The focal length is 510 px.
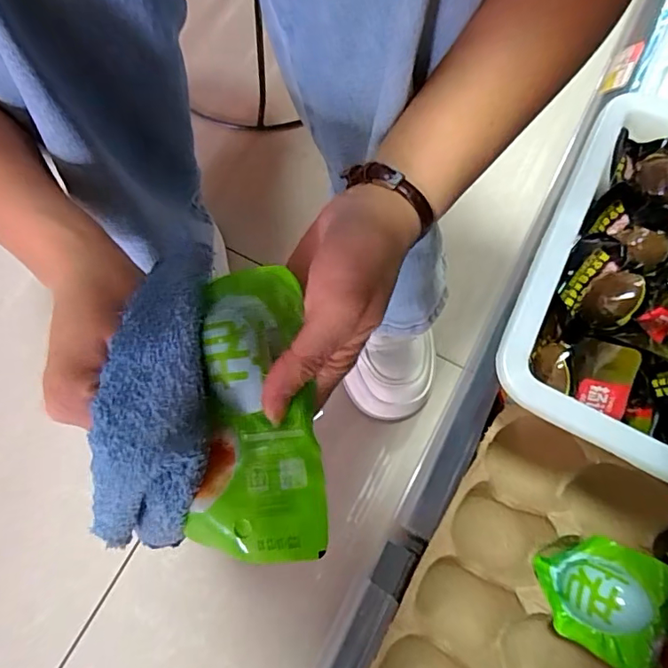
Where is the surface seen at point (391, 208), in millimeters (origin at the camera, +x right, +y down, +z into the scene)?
(28, -62, 252)

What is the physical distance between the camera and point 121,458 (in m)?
0.217

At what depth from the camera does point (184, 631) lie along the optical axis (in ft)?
1.683

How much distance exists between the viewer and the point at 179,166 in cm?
40.0

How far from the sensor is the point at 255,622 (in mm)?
519

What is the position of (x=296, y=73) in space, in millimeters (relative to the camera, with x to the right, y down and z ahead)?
(-26, -180, 347)

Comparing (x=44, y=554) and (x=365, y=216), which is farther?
(x=44, y=554)

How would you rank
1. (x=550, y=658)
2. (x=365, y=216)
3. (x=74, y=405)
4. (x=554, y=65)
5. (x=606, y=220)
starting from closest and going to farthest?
(x=74, y=405)
(x=365, y=216)
(x=554, y=65)
(x=550, y=658)
(x=606, y=220)

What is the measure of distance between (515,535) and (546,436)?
0.077 m

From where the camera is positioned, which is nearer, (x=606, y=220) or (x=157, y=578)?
(x=606, y=220)

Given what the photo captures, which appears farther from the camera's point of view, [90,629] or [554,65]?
[90,629]

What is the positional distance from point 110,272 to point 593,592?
361 millimetres

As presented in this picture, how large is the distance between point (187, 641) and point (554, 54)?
0.578 m

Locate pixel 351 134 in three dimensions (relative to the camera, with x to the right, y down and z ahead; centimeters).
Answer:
(1.2, -14.2, 36.2)

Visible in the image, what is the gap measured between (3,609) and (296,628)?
12.19 inches

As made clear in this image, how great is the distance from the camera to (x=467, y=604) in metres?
0.384

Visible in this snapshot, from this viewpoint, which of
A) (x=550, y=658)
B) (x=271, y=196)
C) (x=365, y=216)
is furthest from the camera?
(x=271, y=196)

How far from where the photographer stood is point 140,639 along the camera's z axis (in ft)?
1.669

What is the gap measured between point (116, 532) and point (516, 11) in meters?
0.323

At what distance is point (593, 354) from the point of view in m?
0.365

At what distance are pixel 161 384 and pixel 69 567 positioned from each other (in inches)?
16.90

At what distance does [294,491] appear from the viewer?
22.8cm

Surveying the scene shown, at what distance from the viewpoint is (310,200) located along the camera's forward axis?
703 mm
